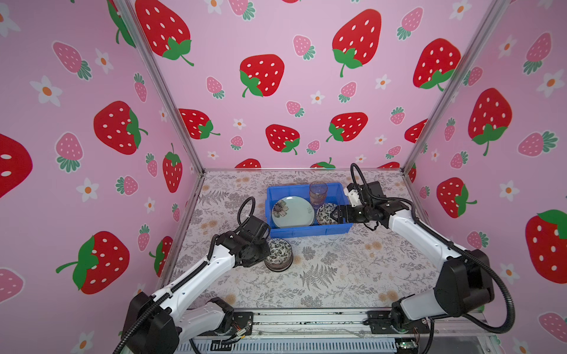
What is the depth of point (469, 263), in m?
0.48
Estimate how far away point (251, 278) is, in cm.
86.1
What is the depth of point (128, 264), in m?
0.72
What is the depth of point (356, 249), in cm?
94.1
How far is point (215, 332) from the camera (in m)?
0.73
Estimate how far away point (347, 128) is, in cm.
107.8
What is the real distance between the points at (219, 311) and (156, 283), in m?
0.43
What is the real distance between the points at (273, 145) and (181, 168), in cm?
48.0
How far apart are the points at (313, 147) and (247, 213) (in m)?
0.49
